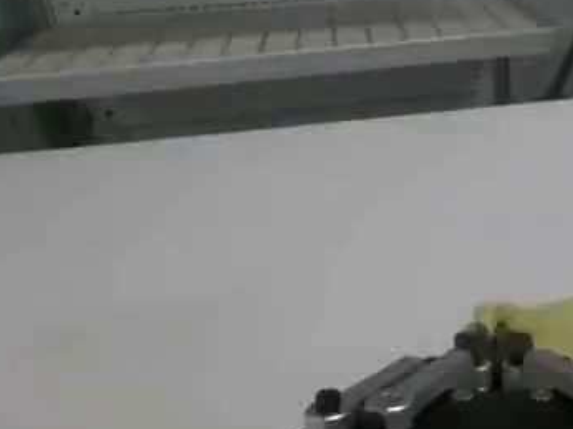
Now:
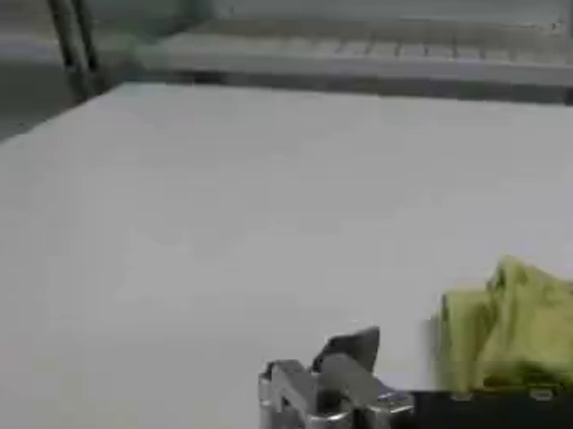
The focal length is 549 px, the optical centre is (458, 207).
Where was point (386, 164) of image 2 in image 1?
[326, 266]
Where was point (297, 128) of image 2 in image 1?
[170, 214]
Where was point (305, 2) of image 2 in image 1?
out of view
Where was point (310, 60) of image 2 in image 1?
[187, 69]
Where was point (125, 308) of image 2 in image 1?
out of view
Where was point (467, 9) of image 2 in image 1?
out of view
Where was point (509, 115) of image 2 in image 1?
[478, 131]
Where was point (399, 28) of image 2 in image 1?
[294, 11]
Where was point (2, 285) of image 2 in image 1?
out of view
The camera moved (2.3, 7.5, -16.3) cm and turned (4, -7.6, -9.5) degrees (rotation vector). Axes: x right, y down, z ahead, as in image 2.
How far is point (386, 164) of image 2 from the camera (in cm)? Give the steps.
Match in image 1: (326, 266)
Lens distortion: small
With the camera's turn undone = (326, 266) rotated by (-4, 7.6, 9.5) degrees = (389, 287)
Shift in y = 287 - 164 = 123 px
Pixels from centre = 287 - 207 = 80 px
Depth = (focal length * move down - pixels from centre * move ahead) / shift = (549 * 7.5 - 80 * (-16.3)) / 123 = (4117.5 - (-1304)) / 123 = 5421.5 / 123 = 44.1 cm
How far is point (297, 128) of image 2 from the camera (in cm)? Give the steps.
Match in image 1: (170, 214)
Lens distortion: small
With the camera's turn undone = (170, 214) rotated by (-4, 7.6, 9.5) degrees = (256, 212)
Shift in y = 212 - 128 = 84 px
Pixels from centre = 212 - 207 = 5 px
Depth = (focal length * move down - pixels from centre * move ahead) / shift = (549 * 7.5 - 5 * (-16.3)) / 84 = (4117.5 - (-81.5)) / 84 = 4199 / 84 = 50.0 cm
